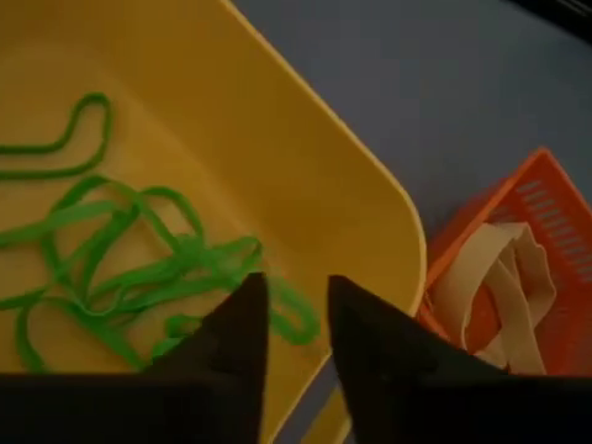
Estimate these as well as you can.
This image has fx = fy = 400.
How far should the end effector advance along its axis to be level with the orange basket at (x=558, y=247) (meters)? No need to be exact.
0.14 m ahead.
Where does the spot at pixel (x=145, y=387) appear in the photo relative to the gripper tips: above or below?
The spot at pixel (x=145, y=387) appears below the gripper tips in the photo.
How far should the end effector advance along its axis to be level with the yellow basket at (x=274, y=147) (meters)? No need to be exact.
0.07 m ahead.
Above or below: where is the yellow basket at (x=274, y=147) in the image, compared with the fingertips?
In the image, the yellow basket at (x=274, y=147) is above the fingertips.
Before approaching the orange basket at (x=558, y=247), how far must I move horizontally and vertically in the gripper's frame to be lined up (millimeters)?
Move the gripper 178 mm right and 44 mm down.
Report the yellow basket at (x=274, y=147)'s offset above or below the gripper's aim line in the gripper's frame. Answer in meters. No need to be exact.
Move the gripper 0.03 m up.
